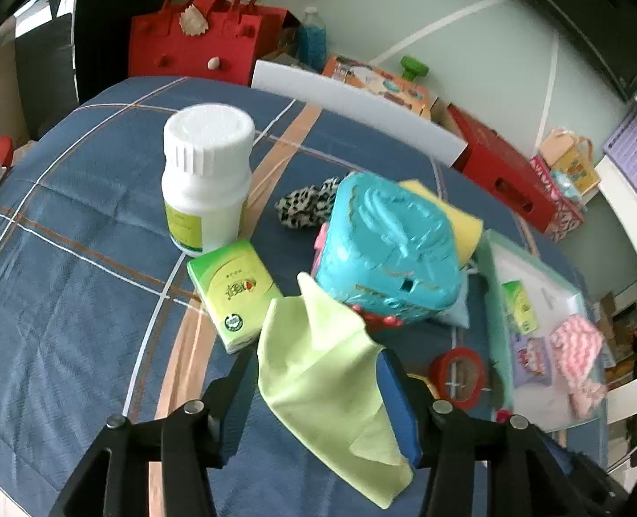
<question>Tell me whether the point at x=436, y=202 is closer to the camera than the point at x=405, y=224.</question>
<answer>No.</answer>
<question>please estimate depth for the point at x=253, y=178</question>
<answer>The depth is 247 mm.</answer>
<question>Identify whichever of the point at x=299, y=434 and the point at x=396, y=139 lies farther from the camera.</question>
<answer>The point at x=396, y=139.</answer>
<question>Between the point at x=348, y=260 and the point at x=448, y=252, which is nearer the lens?</question>
<answer>The point at x=348, y=260 is in front.</answer>
